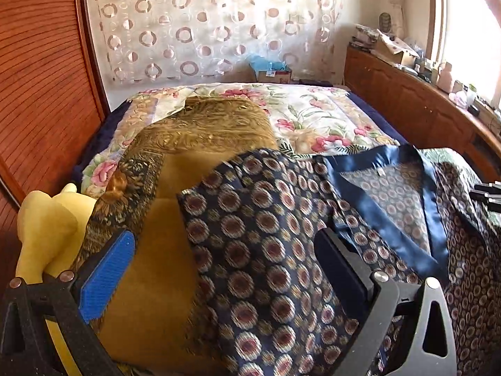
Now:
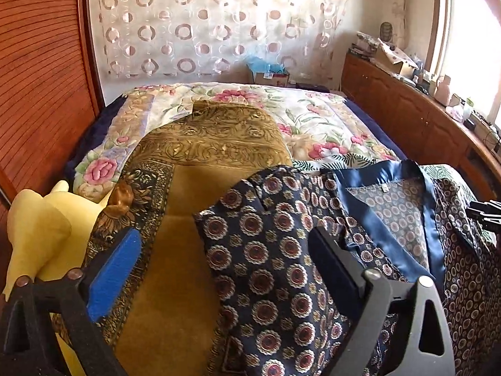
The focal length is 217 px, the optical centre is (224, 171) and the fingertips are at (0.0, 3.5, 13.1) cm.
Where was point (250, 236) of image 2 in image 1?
[228, 211]
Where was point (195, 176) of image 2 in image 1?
[183, 163]
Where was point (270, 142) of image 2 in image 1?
[256, 129]
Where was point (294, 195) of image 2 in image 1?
[274, 175]
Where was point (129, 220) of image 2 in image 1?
[123, 204]
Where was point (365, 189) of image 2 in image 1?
[360, 173]
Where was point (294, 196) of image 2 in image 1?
[274, 175]
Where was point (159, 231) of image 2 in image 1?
[149, 212]
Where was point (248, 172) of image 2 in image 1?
[230, 156]
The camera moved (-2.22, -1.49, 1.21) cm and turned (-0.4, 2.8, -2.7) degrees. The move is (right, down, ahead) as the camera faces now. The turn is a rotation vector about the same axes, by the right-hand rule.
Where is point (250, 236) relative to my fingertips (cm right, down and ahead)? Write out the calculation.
Match in image 1: (228, 211)
Lens distortion: small
With the camera's turn undone = (228, 211) rotated by (0.4, -2.8, 2.7) degrees = (216, 209)
Disparity in x = 216 - 250 = -34 px
Pixels from centre = 216 - 224 = -8 px
Depth = (focal length × move right - pixels from centre × move ahead) / disparity = (217 × (-2.22) - (-8) × 1.21) / (-34) = (-481.74 - (-9.68)) / (-34) = -472.06 / (-34) = 13.9 cm
Right of the camera ≈ 1.8 cm
Down from the camera ≈ 4.3 cm
Offset = (right, down, depth) - fingertips = (1.8, 4.3, 13.9) - (0.0, 3.5, 13.1) = (1.8, 0.8, 0.8) cm
Is that point where the fingertips would close? maybe
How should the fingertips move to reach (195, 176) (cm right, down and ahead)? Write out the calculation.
Match in image 1: (183, 163)
Lens distortion: small
With the camera's turn undone = (183, 163) rotated by (0.4, -2.8, 2.7) degrees = (172, 159)
Disparity in x = 172 - 195 = -23 px
Pixels from centre = 172 - 224 = -52 px
Depth = (focal length × move right - pixels from centre × move ahead) / disparity = (217 × (-2.22) - (-52) × 1.21) / (-23) = (-481.74 - (-62.92)) / (-23) = -418.82 / (-23) = 18.2 cm
Right of the camera = (x - centre x) × depth / focal length = (195 - 224) × 18.2 / 217 = -2.4 cm
Down from the camera = (y - centre y) × depth / focal length = (176 - 171) × 18.2 / 217 = 0.4 cm
Offset = (right, down, depth) - fingertips = (-2.4, 0.4, 18.2) - (0.0, 3.5, 13.1) = (-2.4, -3.1, 5.1) cm
Is that point where the fingertips would close? no
